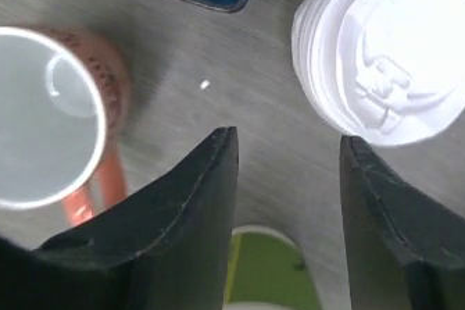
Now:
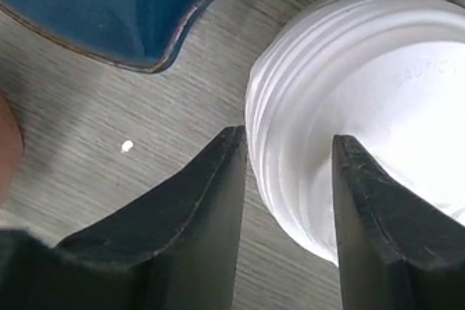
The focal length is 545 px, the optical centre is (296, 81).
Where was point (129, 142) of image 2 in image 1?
[206, 81]
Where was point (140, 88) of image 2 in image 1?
[215, 40]
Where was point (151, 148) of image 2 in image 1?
[222, 85]
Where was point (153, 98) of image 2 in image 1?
[223, 47]
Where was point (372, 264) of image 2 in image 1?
on the gripper
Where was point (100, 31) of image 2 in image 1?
out of view
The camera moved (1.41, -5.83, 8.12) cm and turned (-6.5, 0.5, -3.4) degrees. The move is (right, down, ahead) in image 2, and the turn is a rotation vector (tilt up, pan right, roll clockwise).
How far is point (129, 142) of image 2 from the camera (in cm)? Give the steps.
Same point in image 1: (206, 81)
Lens distortion: small
Without the rotation = (206, 81) rotated by (6.5, -0.5, 3.4) degrees = (202, 13)
Parallax in y = 13 - 142 = -129 px
Pixels from centre = 13 - 81 = -68 px
Depth = (focal length * move down - pixels from centre * move ahead) / parallax = (545 * (-5.83) - (-68) * 8.12) / (-129) = (-3177.35 - (-552.16)) / (-129) = -2625.19 / (-129) = 20.4 cm
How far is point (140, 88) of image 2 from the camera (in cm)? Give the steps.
Same point in image 1: (215, 40)
Lens distortion: small
Without the rotation = (215, 40) rotated by (6.5, -0.5, 3.4) degrees = (213, -28)
Parallax in y = -28 - 88 = -116 px
Pixels from centre = -28 - 81 = -109 px
Depth = (focal length * move down - pixels from centre * move ahead) / parallax = (545 * (-5.83) - (-109) * 8.12) / (-116) = (-3177.35 - (-885.08)) / (-116) = -2292.27 / (-116) = 19.8 cm
